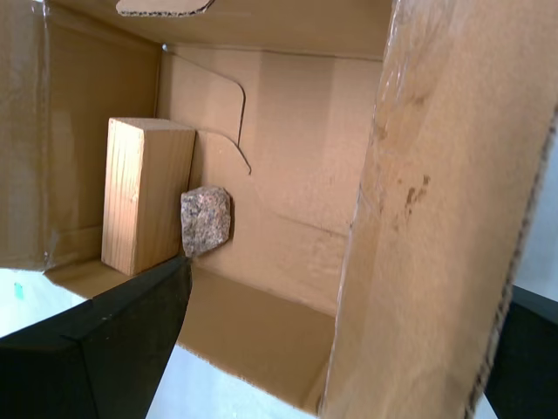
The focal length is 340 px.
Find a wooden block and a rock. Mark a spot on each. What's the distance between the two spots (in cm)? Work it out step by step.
Wooden block: at (148, 150), depth ≈ 25.3 cm
Rock: at (204, 205), depth ≈ 28.3 cm
Gap in the image plane ≈ 5.4 cm
Depth gap = 28.3 − 25.3 = 3.0 cm
Straight-line distance = √(gap in the image plane² + depth gap²) = √(5.4² + 3.0²) = 6.2 cm
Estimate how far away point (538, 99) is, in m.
0.073
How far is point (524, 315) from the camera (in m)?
0.071
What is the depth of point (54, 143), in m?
0.247
